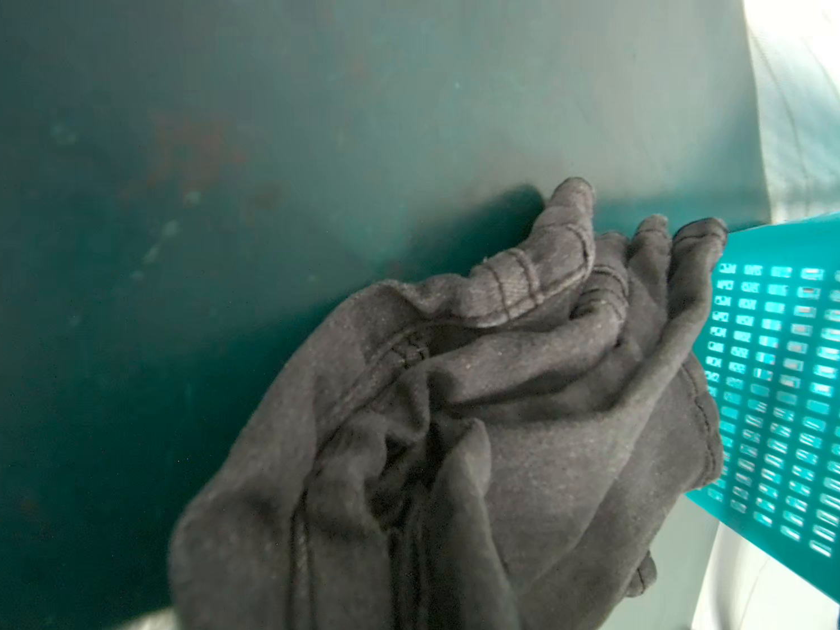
jaws left of the teal basket at <806, 345>?
yep
Determine if the grey fabric at <349, 547> sits right or left of the teal basket at <806, 345> in the picture.
left
With respect to the camera, is the grey fabric at <349, 547> moved farther or closer when it's brought to the teal basket at <806, 345>?
farther
Direction in the image for moving the grey fabric at <349, 547> to the teal basket at <806, 345>? Answer up or down.
up
